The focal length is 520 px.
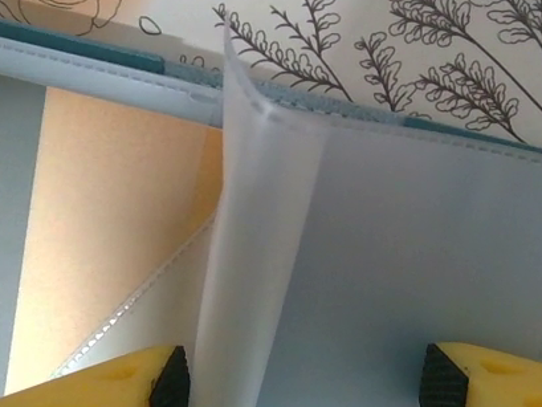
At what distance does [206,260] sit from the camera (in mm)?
91

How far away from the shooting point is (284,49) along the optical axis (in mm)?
91

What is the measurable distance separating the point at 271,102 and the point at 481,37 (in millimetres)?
38

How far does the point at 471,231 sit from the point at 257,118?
39 millimetres

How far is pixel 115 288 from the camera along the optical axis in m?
0.095

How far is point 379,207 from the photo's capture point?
0.082m

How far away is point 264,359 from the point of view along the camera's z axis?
88 mm

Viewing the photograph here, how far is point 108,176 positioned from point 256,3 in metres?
0.040

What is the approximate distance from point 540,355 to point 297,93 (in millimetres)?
62

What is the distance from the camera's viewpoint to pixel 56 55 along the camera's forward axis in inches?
3.57

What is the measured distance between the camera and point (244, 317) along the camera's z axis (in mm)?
88

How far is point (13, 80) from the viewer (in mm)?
90

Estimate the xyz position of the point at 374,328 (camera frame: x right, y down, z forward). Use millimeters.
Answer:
(17, 20, 86)

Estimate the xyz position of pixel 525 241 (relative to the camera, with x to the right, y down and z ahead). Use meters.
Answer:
(0.042, 0.006, 0.083)

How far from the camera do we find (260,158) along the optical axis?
8.3cm

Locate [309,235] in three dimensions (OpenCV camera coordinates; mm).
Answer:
(6, 5, 82)

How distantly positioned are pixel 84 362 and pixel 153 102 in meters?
0.050
